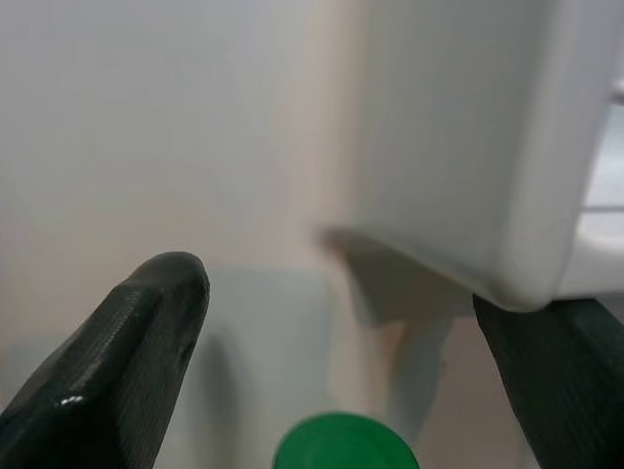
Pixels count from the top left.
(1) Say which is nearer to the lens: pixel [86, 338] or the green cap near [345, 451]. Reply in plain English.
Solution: Comparing how far pixel [86, 338] and the green cap near [345, 451] are from the camera, the nearer is pixel [86, 338].
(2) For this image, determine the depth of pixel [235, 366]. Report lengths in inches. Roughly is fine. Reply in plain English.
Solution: Pixel [235, 366] appears at a camera distance of 5 in.
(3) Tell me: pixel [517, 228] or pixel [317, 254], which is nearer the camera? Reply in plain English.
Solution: Pixel [517, 228] and pixel [317, 254] differ in depth, and the closer of them is pixel [517, 228].
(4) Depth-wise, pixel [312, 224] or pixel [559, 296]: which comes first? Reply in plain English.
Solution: Measured from the camera, the closer of pixel [312, 224] and pixel [559, 296] is pixel [559, 296].
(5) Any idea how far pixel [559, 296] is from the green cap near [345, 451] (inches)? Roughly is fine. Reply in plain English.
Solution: A string stretched from pixel [559, 296] to the green cap near [345, 451] would measure 2 in.
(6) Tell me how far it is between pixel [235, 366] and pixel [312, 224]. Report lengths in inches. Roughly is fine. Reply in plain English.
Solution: Measured in 3D, the distance from pixel [235, 366] to pixel [312, 224] is 2 in.
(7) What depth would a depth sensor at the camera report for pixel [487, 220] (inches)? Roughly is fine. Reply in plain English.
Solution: The camera's distance to pixel [487, 220] comes out to 3 in.
